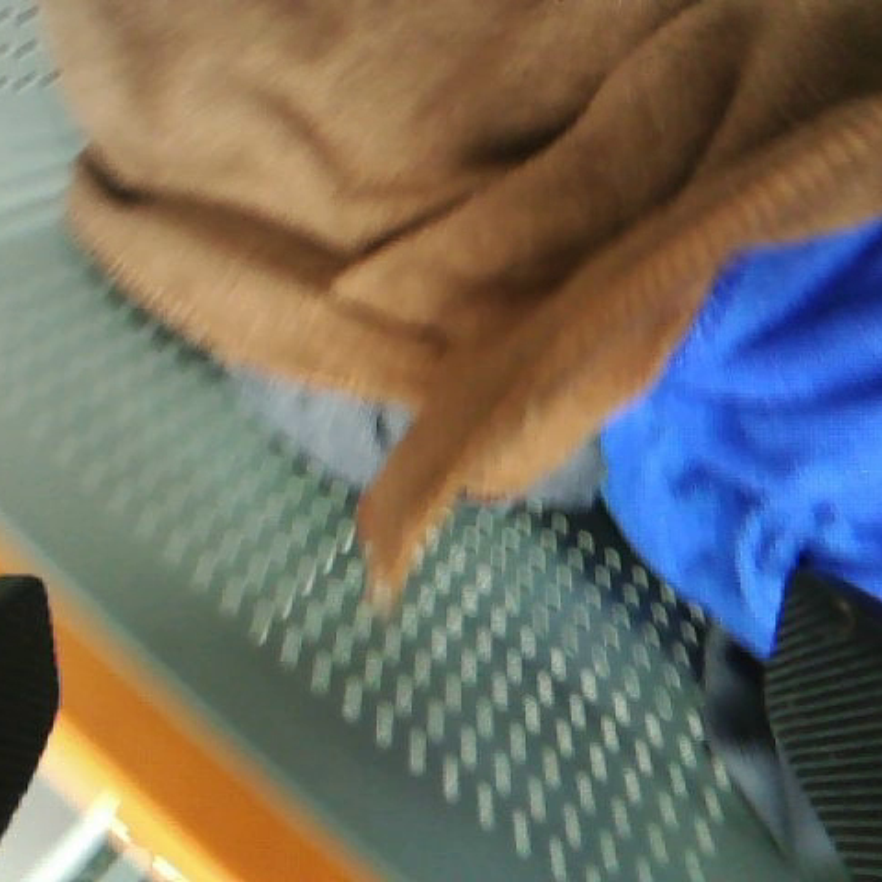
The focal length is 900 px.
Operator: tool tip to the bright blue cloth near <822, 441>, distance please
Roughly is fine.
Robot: about 0.13 m
